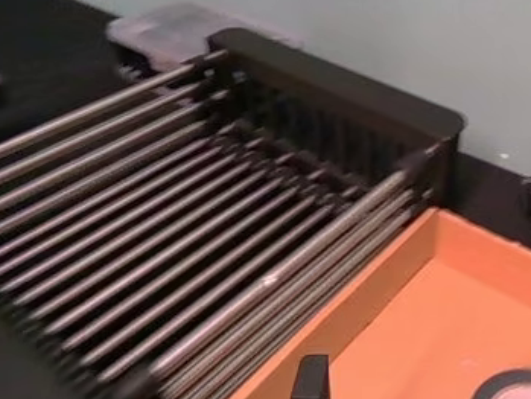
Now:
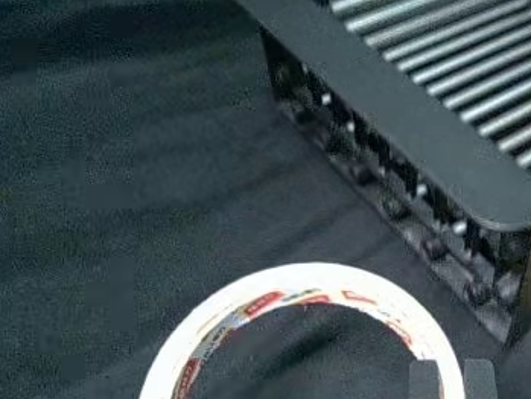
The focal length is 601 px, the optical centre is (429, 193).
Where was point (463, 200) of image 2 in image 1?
out of view
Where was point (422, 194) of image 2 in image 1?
hidden
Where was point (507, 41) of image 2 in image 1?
[176, 191]
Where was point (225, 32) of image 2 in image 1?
out of view
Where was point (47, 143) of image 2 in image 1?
out of view
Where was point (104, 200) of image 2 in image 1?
out of view
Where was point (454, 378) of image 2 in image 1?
out of view
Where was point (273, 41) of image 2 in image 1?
out of view
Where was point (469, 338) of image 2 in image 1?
out of view
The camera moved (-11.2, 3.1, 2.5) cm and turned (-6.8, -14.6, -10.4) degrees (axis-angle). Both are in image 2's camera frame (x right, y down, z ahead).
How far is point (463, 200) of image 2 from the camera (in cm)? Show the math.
Match in image 1: out of view, so can't triangulate
Depth ~ 20.5 cm
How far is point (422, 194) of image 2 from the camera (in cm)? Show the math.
Match in image 1: hidden, so can't triangulate
Depth ~ 30.6 cm
